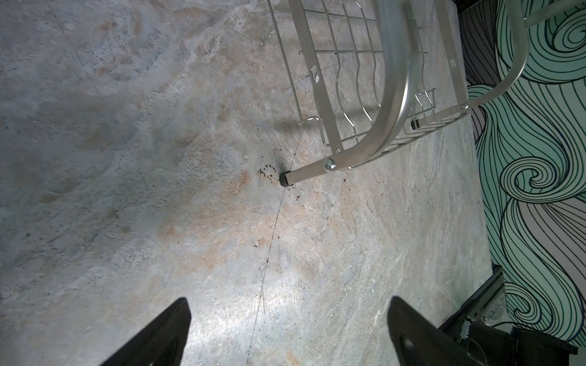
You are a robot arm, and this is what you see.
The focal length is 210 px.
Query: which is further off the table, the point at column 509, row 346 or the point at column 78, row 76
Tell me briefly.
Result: It's the point at column 509, row 346.
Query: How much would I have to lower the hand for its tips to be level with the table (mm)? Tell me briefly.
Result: The tips are 111 millimetres up.
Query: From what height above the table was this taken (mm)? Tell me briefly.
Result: It's 195 millimetres up.
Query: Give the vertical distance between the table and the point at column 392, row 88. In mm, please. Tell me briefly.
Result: It's 140 millimetres up.
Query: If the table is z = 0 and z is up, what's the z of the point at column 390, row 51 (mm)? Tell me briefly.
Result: Its height is 144 millimetres.
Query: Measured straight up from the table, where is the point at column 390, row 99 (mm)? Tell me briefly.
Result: It's 137 millimetres up.
